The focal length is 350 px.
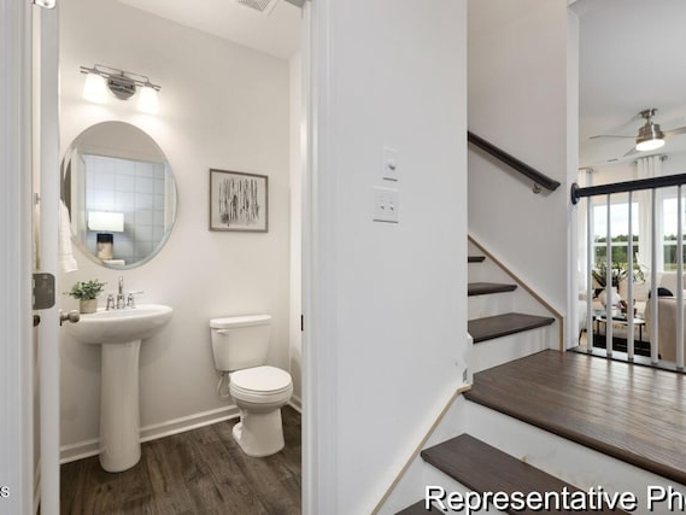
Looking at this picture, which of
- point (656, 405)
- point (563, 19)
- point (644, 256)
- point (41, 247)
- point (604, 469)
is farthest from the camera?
point (644, 256)

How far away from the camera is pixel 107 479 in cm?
195

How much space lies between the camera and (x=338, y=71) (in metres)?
1.20

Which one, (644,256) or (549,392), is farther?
(644,256)

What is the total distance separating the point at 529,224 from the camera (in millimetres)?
2364

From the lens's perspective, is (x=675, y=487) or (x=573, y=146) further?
(x=573, y=146)

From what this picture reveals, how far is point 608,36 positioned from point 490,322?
259 cm

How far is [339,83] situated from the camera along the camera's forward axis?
120cm

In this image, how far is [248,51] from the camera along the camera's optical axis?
277 centimetres

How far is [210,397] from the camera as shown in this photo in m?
2.59

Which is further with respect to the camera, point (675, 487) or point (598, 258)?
point (598, 258)

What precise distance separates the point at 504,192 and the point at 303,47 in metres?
1.88

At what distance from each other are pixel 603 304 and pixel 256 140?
5180mm

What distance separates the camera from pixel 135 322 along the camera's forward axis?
6.57 feet

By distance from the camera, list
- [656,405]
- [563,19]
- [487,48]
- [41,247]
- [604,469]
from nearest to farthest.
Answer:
[41,247] → [604,469] → [656,405] → [563,19] → [487,48]

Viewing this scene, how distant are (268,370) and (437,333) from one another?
1311 millimetres

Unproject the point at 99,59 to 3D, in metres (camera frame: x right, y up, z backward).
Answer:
(-1.51, 1.23, -2.24)

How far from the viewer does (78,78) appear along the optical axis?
218 cm

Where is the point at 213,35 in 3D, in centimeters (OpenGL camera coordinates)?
(-94, 163, -262)

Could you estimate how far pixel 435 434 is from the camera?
4.72 feet

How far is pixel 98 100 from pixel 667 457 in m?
3.19

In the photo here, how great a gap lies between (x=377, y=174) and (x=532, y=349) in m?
1.57

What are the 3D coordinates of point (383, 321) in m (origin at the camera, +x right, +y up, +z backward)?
(0.16, -0.24, -1.31)
